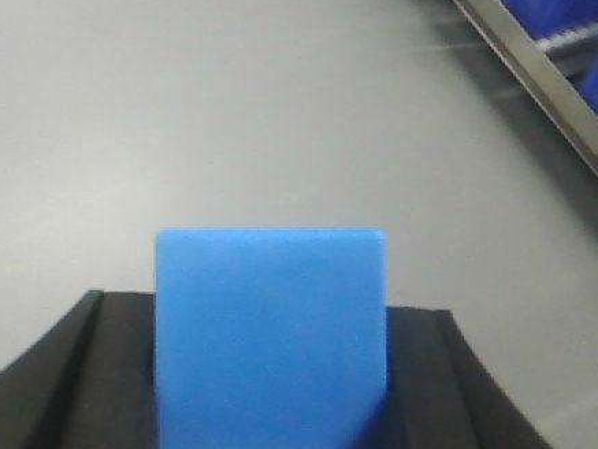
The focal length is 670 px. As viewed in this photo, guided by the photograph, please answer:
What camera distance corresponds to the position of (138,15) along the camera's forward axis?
1402mm

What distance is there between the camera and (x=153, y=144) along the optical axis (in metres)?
1.273

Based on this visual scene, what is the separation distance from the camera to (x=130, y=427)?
0.288ft

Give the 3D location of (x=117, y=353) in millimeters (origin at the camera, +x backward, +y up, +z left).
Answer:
(-101, -20, 27)

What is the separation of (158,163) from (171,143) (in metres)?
0.047

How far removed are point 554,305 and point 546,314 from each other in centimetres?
3.1

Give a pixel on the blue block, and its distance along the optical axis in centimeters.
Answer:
(270, 351), 10.5 centimeters

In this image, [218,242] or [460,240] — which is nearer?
[218,242]

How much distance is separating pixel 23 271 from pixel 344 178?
2.019ft

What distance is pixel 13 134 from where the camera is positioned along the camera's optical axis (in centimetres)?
130.7

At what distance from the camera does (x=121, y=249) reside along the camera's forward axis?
1173mm

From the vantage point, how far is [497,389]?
0.102m

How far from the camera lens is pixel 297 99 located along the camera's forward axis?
139.2cm

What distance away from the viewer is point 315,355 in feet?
0.348

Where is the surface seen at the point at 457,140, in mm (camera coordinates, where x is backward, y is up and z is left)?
(-1460, 179, -336)

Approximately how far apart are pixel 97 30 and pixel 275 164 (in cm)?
50.4
